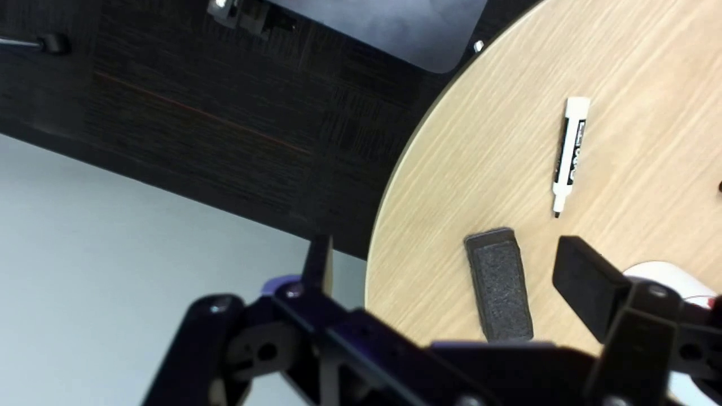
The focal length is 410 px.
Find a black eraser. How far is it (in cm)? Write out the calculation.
Pixel: (499, 282)
Edges: (474, 292), (524, 282)
Apparent size = sqrt((524 - 474)^2 + (292 - 282)^2) = 51 px
Actual size ≈ 5.1 cm
Distance from the camera = focal length * actual size / apparent size = 410 * 5.1 / 51 = 41.0 cm
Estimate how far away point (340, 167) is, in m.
1.170
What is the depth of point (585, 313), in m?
0.138
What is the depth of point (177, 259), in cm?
85.2
